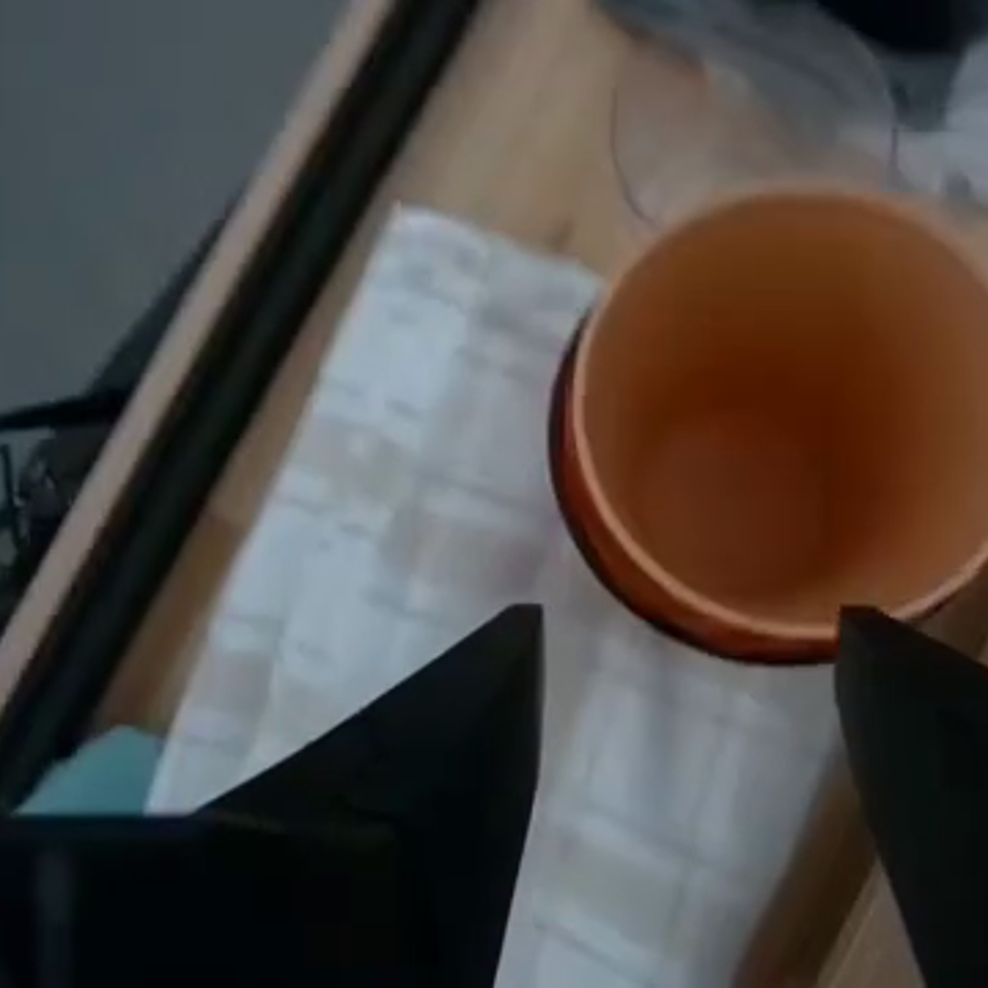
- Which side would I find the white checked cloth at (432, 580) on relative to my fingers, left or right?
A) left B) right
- A) left
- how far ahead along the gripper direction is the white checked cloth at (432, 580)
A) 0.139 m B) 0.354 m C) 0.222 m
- A) 0.139 m
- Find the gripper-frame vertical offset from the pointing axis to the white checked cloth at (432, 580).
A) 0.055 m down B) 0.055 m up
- A) 0.055 m down
